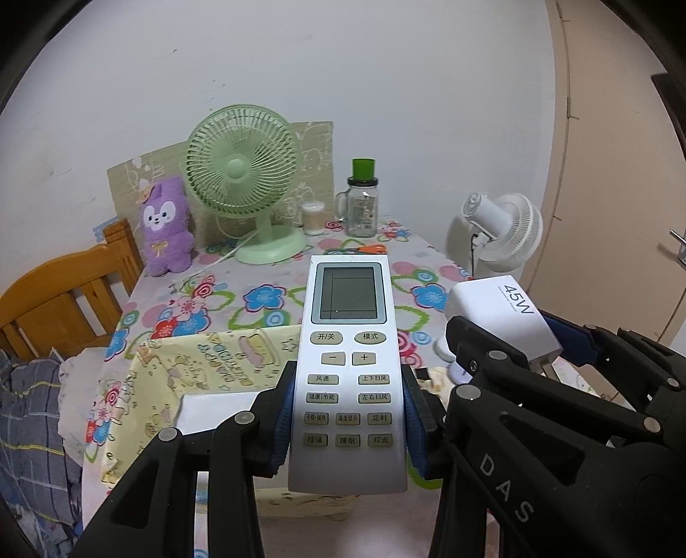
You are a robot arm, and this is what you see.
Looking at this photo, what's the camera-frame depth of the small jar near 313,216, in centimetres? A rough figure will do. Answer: 62 cm
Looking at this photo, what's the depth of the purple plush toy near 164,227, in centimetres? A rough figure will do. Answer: 47 cm
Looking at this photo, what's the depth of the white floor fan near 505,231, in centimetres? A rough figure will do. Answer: 73 cm
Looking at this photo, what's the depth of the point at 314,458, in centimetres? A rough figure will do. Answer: 9 cm
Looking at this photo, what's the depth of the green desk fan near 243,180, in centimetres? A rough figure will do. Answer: 39 cm
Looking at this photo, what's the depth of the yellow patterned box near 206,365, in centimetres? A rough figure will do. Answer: 24 cm
